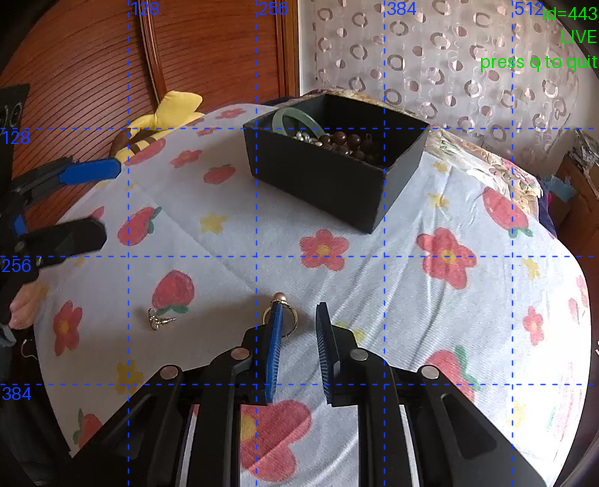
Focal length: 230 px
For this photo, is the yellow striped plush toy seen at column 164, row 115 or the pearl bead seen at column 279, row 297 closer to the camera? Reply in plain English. Of the yellow striped plush toy seen at column 164, row 115 and the pearl bead seen at column 279, row 297, the camera is closer to the pearl bead.
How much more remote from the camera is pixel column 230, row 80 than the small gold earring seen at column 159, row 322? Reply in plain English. The depth of pixel column 230, row 80 exceeds that of the small gold earring seen at column 159, row 322 by 692 millimeters.
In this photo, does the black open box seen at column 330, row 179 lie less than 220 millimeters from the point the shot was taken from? yes
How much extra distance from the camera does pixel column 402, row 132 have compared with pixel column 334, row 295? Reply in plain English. Relative to pixel column 334, row 295, pixel column 402, row 132 is further back by 61 millimeters.
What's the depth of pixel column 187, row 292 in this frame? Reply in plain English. The camera's distance to pixel column 187, row 292 comes out to 142 millimeters.
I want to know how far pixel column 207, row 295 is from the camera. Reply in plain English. The z-distance from the camera to pixel column 207, row 295 is 141 millimeters.
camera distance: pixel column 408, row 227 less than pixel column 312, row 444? no
